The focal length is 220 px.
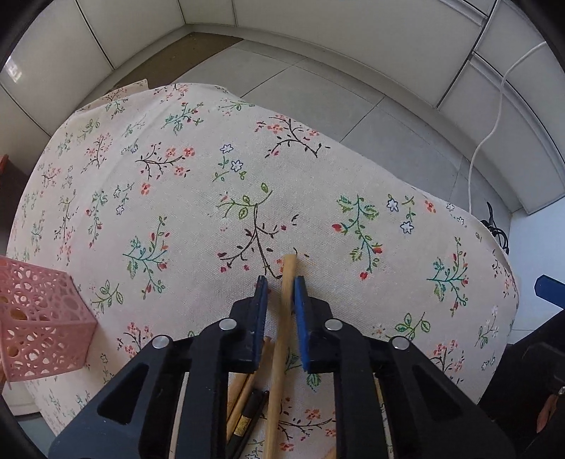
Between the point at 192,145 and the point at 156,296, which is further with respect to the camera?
the point at 192,145

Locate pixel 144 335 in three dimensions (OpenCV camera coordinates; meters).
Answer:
(-0.096, 0.073, 0.116)

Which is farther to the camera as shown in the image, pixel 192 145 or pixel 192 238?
pixel 192 145

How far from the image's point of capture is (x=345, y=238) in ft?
0.433

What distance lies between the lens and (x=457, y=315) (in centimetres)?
11.4

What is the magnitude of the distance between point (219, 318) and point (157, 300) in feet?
0.151

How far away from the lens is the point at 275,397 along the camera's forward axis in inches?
4.07

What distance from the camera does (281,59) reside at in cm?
56.6

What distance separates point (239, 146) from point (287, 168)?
1.62 inches

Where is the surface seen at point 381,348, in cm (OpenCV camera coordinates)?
(3.9, 4.6, 7.0)

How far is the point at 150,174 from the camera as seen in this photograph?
14.9cm

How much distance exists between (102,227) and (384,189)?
0.227 meters

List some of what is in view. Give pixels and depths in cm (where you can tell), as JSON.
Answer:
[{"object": "pink perforated holder", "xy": [38, 317]}, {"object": "light wooden chopstick", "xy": [282, 335], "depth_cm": 11.7}, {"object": "floral tablecloth", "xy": [198, 197], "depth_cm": 14.2}]

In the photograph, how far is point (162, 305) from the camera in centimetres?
12.3

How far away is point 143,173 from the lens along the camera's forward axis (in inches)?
5.89

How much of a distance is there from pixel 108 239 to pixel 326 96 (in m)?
0.589

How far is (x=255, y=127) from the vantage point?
0.508 feet
